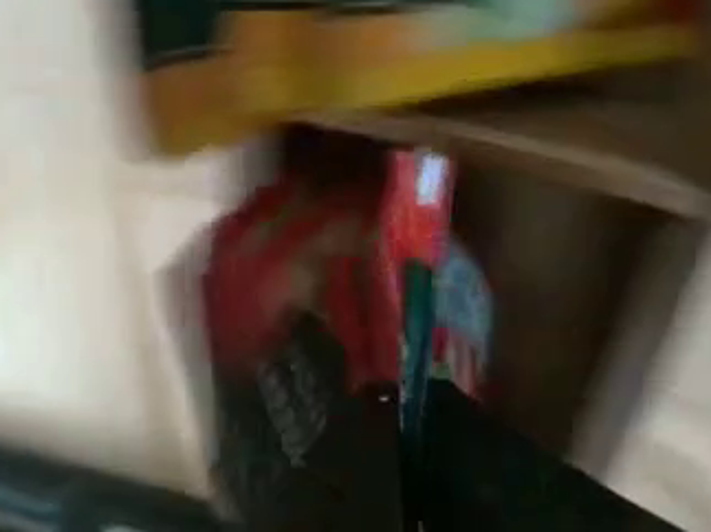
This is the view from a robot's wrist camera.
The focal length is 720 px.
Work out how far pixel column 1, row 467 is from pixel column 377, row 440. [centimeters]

about 24.5 cm

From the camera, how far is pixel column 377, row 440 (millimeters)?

about 81 mm

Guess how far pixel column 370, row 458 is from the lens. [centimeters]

about 7.6 cm

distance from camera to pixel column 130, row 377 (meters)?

about 0.235 m

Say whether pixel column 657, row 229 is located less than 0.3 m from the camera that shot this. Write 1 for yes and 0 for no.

1

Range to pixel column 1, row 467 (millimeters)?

about 272 mm

